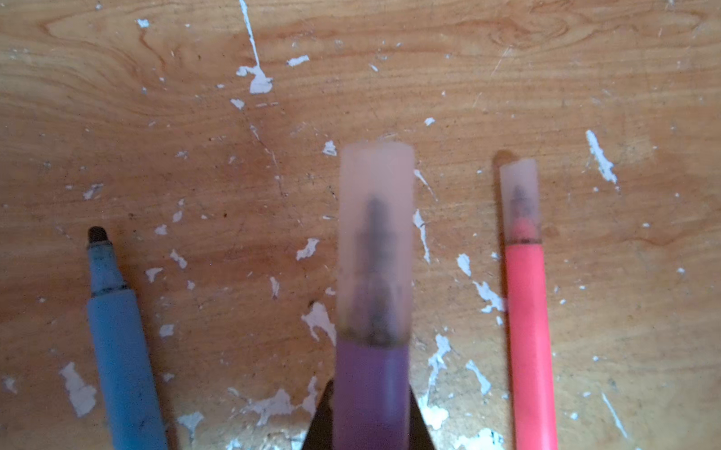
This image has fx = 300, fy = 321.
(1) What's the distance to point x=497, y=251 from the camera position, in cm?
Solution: Around 14.4 centimeters.
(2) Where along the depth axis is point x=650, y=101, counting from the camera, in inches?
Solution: Around 6.4 inches.
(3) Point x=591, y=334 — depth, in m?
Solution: Around 0.144 meters.
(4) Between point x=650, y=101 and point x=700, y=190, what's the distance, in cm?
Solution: Around 5.1 centimeters.
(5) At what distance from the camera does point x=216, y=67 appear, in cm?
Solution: Around 13.9 centimeters.
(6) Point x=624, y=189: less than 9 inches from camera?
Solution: Yes.
